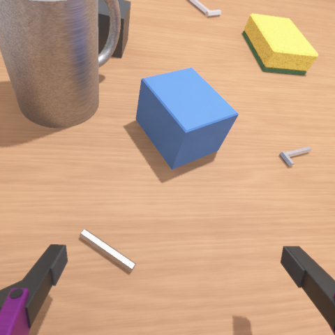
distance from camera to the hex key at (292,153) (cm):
25.3
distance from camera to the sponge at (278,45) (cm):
32.8
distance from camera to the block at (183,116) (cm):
19.0
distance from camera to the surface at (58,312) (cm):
14.2
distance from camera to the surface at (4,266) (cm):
15.0
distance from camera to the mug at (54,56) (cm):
16.8
